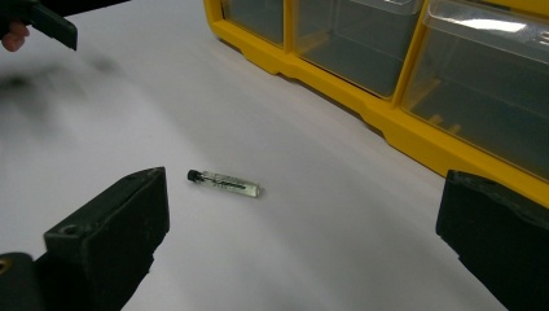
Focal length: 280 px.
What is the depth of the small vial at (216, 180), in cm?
20.4
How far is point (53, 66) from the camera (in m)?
0.338
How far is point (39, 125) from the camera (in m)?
0.262
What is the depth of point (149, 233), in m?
0.076
